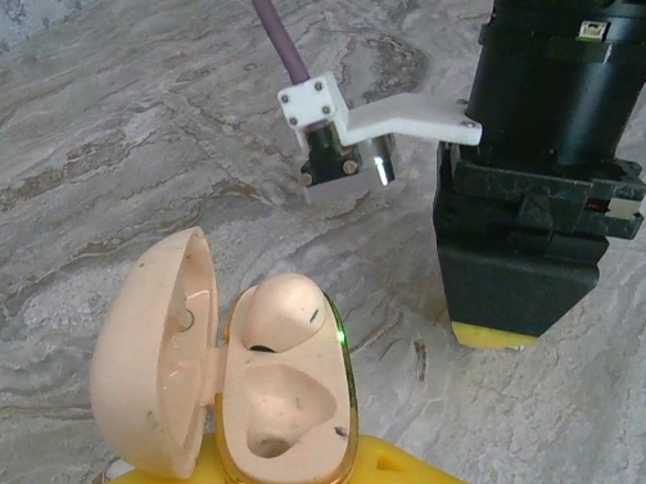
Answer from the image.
Q1. Seen by the camera, which item is not farther right, the earbud at (x=288, y=304) or the lid?
A. the lid
B. the earbud
A1. A

Q2. Would pulling the lid toward the earbud at (x=288, y=304) mean dragging it to the right in the image?
A. yes
B. no
A2. A

